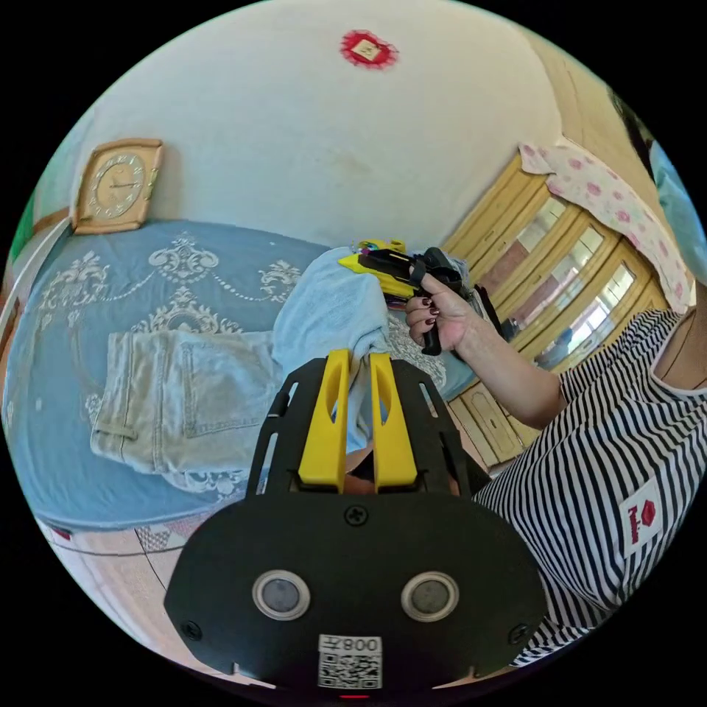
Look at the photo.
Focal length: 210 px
<question>Which is nearer to the camera, would you say: pixel (521, 283) or pixel (399, 448)?</question>
<answer>pixel (399, 448)</answer>
<question>Using depth, how far is pixel (454, 224) from pixel (264, 379)? Give it in metres. A rough figure will do. Leave out the unit.</question>
<answer>2.3</answer>
<question>Of pixel (264, 379) and pixel (464, 241), which has the smaller depth?</question>
<answer>pixel (264, 379)</answer>
